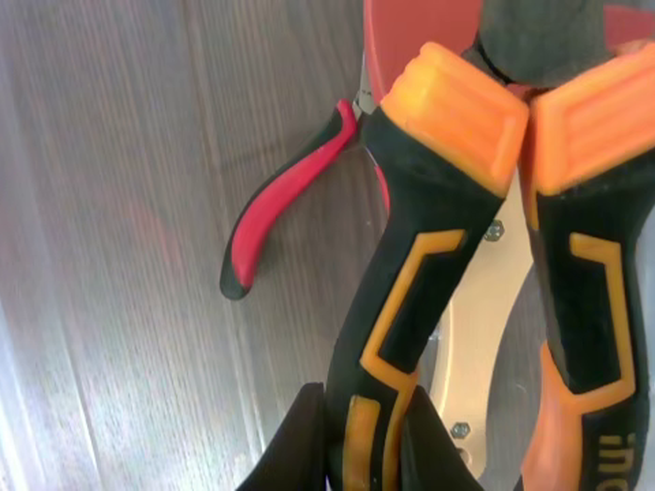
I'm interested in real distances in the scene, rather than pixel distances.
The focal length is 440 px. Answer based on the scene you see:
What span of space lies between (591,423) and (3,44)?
220 mm

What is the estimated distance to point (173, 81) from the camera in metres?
0.17

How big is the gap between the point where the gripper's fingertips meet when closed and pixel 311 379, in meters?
0.10

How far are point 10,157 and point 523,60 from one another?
0.628ft

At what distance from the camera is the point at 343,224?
0.17 meters

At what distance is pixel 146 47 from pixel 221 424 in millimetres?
154

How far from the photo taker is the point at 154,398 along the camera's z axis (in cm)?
19.3

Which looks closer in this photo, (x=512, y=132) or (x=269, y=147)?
(x=512, y=132)

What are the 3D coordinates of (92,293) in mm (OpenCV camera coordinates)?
(-96, 20, 187)

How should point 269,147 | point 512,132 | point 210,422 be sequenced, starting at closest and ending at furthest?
point 512,132 → point 269,147 → point 210,422

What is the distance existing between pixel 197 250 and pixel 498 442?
152 mm

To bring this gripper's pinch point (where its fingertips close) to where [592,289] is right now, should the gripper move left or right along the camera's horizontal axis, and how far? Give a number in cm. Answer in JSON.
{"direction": "right", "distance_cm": 3.4}

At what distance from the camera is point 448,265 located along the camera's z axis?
0.07 metres

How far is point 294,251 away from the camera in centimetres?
17.8

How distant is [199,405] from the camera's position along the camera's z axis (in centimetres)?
19.3

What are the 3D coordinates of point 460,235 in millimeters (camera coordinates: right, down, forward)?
(20, -2, 65)

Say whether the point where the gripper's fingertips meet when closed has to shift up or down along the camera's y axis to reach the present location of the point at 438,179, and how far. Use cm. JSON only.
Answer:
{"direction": "up", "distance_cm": 4.4}

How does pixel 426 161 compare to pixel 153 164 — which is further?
pixel 153 164

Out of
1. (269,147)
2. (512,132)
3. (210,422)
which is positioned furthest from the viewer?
(210,422)

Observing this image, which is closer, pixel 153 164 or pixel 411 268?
pixel 411 268

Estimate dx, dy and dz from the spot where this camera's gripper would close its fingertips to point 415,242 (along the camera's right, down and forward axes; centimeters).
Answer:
(0.7, -3.5, -2.8)

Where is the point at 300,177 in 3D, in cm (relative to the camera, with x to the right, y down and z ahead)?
(-1.0, -2.5, 16.6)

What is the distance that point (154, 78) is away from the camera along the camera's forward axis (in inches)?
6.69

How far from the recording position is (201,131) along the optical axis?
0.565ft

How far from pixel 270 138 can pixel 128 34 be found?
64 millimetres

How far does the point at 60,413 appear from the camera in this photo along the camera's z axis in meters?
0.20

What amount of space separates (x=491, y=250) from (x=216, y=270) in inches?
4.19
